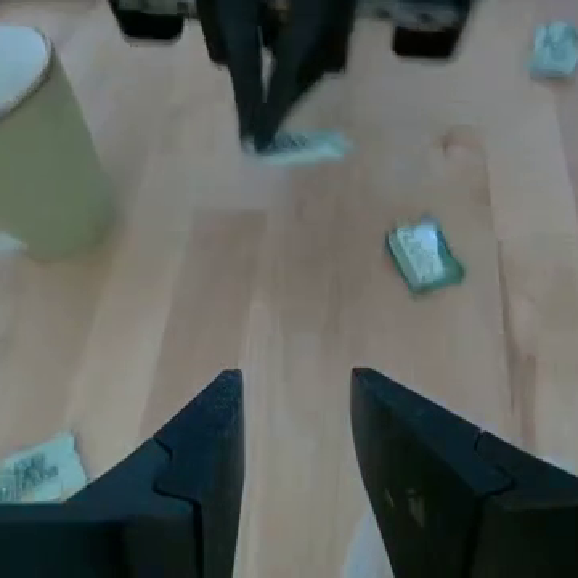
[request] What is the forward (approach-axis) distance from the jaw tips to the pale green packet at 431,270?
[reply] 18.5 cm
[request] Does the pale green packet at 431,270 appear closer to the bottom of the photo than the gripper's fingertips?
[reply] No
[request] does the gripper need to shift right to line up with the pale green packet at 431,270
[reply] Yes
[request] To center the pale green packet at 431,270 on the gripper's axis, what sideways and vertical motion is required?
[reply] Right by 9.4 cm, then down by 3.2 cm
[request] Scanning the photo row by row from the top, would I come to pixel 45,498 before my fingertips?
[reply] No
